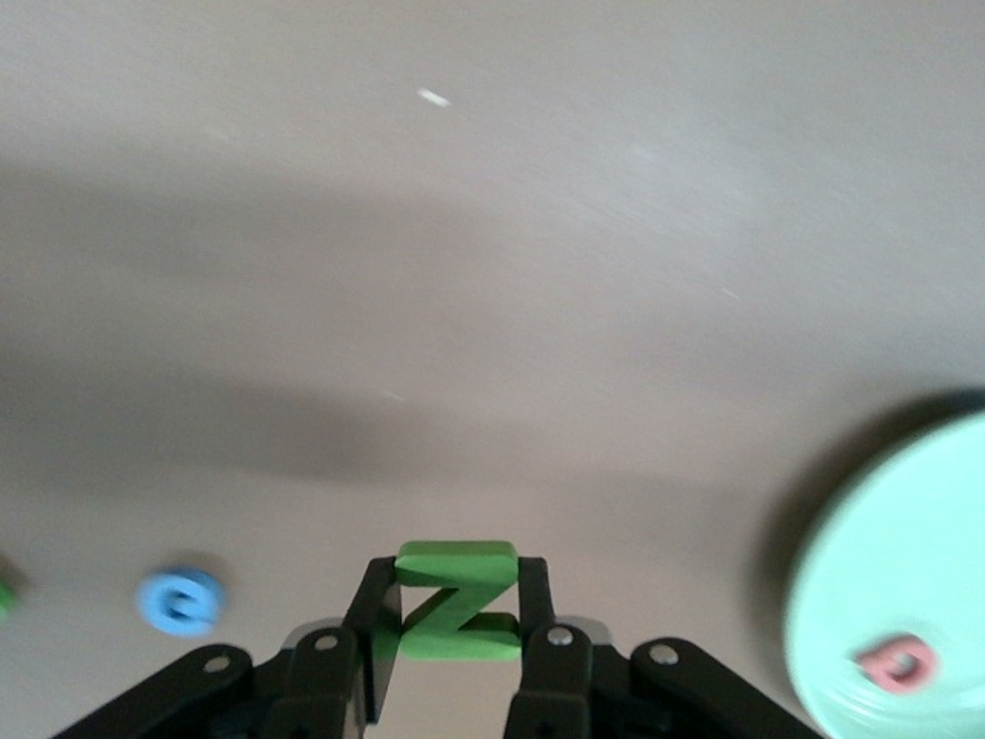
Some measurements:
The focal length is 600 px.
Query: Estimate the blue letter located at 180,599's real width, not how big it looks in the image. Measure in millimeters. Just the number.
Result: 37
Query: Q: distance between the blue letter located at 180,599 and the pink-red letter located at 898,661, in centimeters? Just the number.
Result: 35.3
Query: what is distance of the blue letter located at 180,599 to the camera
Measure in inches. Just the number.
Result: 10.5
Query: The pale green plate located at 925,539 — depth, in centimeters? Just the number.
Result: 28.6
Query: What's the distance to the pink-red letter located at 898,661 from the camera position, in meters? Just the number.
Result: 0.302
